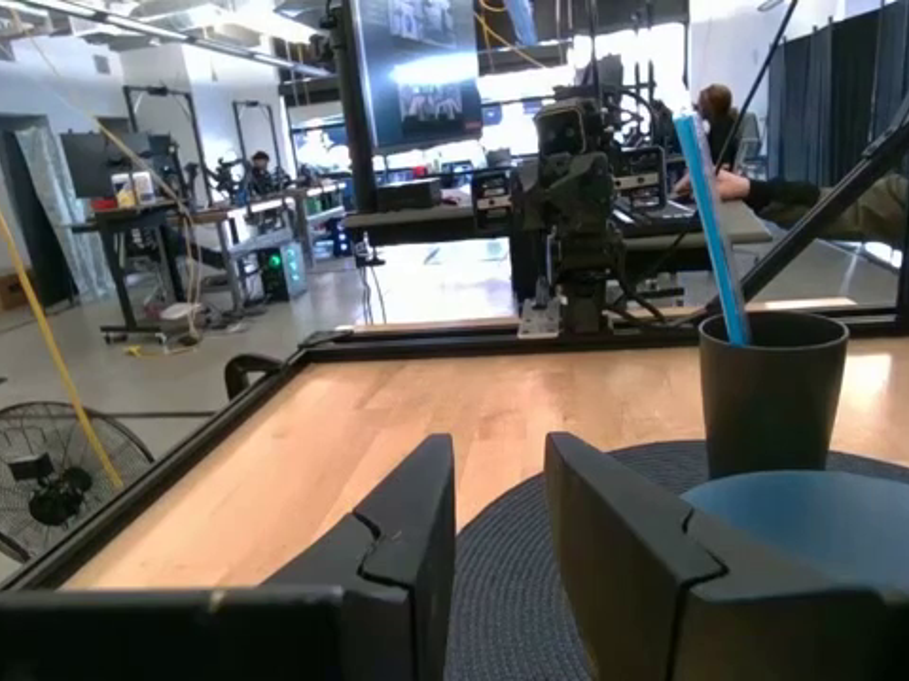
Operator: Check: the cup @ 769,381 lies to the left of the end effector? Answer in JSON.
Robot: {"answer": false}
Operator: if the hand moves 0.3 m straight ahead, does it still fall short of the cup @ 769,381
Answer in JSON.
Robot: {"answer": false}
